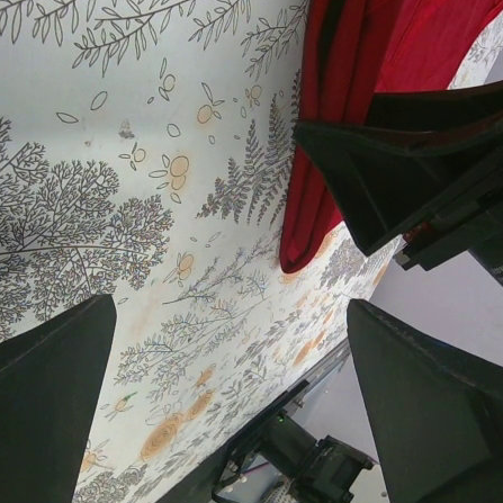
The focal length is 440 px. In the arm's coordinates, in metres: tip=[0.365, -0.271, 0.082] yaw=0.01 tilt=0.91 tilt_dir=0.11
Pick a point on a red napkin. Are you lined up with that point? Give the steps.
Red napkin: at (405, 32)
Spot straight below the gripper: (111, 230)
Error right in the image ≈ 0.241 m
Error up in the image ≈ 0.014 m
Image right, in the arm's axes = (cos(yaw), sin(yaw)) = (cos(0.01), sin(0.01)) = (1.000, 0.010)
Image up, in the arm's axes = (-sin(yaw), cos(yaw)) = (-0.010, 1.000)
Move = error right · image right + error up · image up = 0.241 · (1.000, 0.010) + 0.014 · (-0.010, 1.000) = (0.241, 0.016) m
Target = tip + move = (0.365, -0.271) + (0.241, 0.016) = (0.606, -0.255) m
Distance to move = √(0.241² + 0.016²) = 0.242 m
Lined up (within 0.02 m)? 0.242 ≥ 0.02, so no
